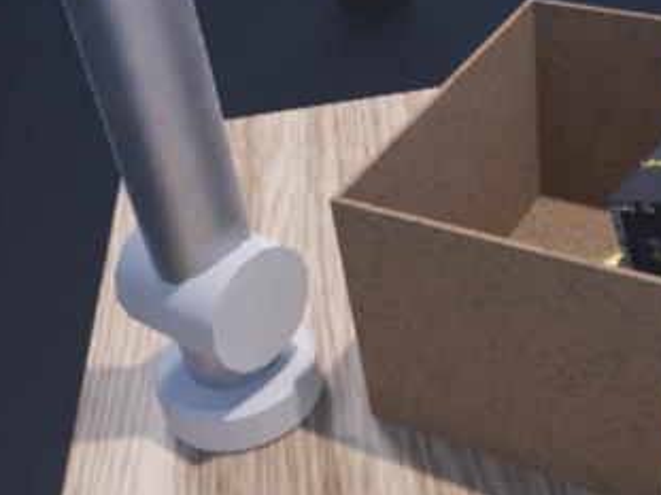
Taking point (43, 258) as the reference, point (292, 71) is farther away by 0.5 m.
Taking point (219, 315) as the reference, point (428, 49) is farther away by 2.1 m.
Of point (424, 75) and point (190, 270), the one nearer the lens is point (190, 270).
